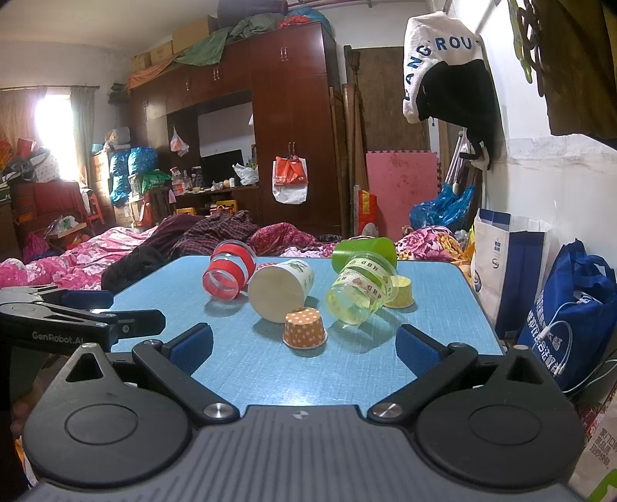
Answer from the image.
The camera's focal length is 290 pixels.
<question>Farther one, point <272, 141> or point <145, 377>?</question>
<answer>point <272, 141></answer>
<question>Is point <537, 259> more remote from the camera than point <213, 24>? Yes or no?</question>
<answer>no</answer>
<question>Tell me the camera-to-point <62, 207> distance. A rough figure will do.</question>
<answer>~2.2 metres</answer>
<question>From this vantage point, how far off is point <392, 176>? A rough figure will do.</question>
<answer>~2.7 metres</answer>
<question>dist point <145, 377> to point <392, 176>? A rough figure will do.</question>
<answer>~2.9 metres</answer>
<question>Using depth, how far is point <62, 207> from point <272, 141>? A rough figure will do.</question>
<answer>~2.4 metres</answer>
